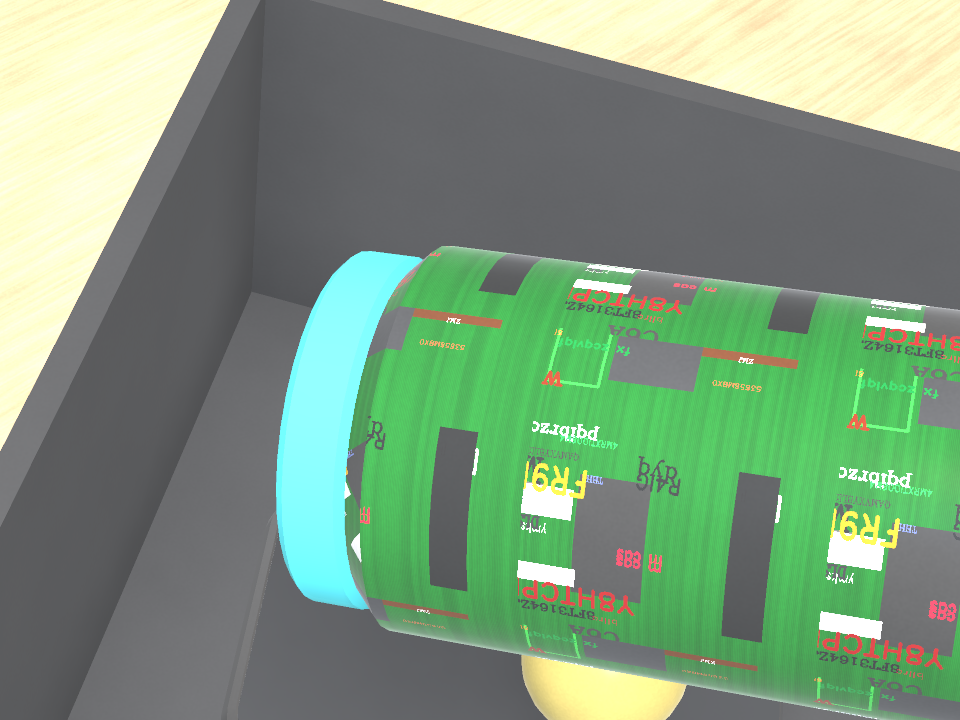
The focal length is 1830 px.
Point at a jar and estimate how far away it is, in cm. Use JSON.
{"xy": [635, 474], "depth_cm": 34.6}
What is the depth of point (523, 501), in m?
0.35
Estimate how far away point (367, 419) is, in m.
0.36
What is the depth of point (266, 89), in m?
0.48
